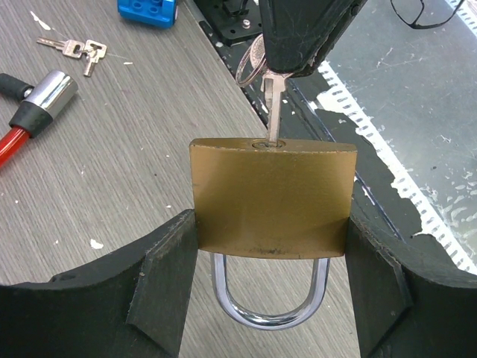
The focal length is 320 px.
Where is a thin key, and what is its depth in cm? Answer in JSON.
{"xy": [274, 80], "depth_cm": 11.6}
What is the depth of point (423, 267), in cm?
8.2
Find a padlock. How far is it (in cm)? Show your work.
Location: (272, 193)
Edges: (193, 197), (351, 200)
Span in pixels = sqrt((351 - 193)^2 + (200 - 197)^2) = 158 px
Physical span: about 6.5 cm
Distance from the camera = focal length * physical span / span in pixels = 320 * 6.5 / 158 = 13.2 cm
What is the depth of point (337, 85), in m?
0.405
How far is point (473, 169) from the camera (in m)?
0.422
